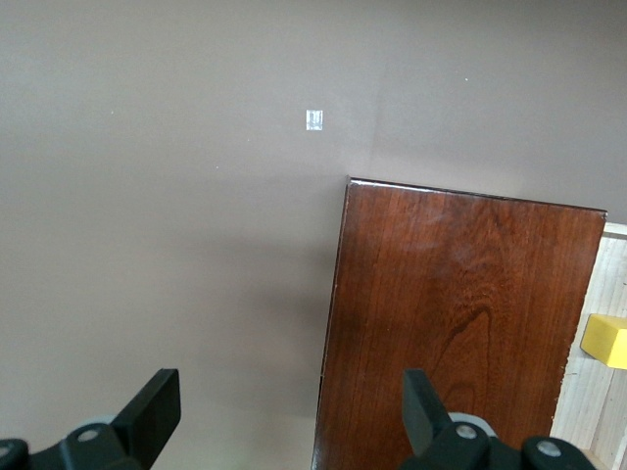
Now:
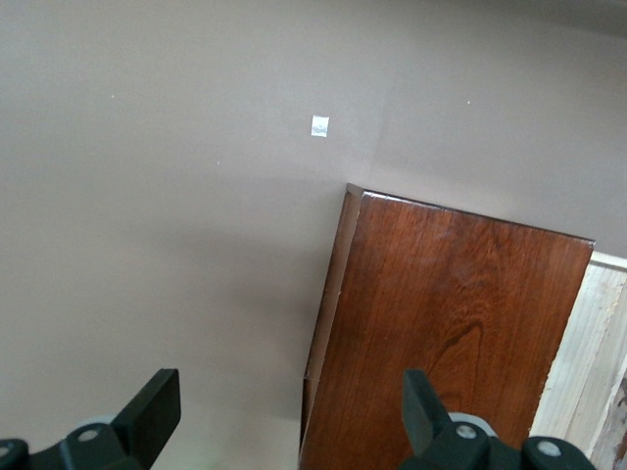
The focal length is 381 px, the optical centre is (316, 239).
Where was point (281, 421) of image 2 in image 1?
[303, 420]
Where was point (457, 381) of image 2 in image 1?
[468, 370]
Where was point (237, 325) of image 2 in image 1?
[250, 326]
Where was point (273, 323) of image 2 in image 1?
[286, 322]
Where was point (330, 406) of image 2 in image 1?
[338, 402]
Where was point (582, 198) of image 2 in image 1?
[600, 168]
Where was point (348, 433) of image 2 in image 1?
[358, 428]
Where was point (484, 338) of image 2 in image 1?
[493, 323]
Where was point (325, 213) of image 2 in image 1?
[328, 208]
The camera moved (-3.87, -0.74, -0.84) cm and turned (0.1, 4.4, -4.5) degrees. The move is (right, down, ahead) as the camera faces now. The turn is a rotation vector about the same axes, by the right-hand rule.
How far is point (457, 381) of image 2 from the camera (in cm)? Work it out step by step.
Match in image 1: (468, 370)
Lens distortion: small
With the camera's turn undone = (468, 370) rotated by (-0.1, -4.4, 4.5) degrees = (425, 377)
Parallax in x = 425 − 457 = -32 px
Pixels from centre = 425 − 316 = 109 px
Depth = (focal length × move right − pixels from centre × move ahead) ÷ parallax = (381 × (-3.87) − 109 × (-0.84)) ÷ (-32) = (-1474.47 − (-91.56)) ÷ (-32) = -1382.91 ÷ (-32) = 43.2 cm
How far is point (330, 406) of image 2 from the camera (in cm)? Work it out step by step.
Match in image 1: (338, 402)
Lens distortion: small
With the camera's turn undone = (338, 402) rotated by (-0.1, -4.4, 4.5) degrees = (296, 403)
Parallax in x = 296 − 330 = -34 px
Pixels from centre = 296 − 316 = -20 px
Depth = (focal length × move right − pixels from centre × move ahead) ÷ parallax = (381 × (-3.87) − (-20) × (-0.84)) ÷ (-34) = (-1474.47 − 16.8) ÷ (-34) = -1491.27 ÷ (-34) = 43.9 cm
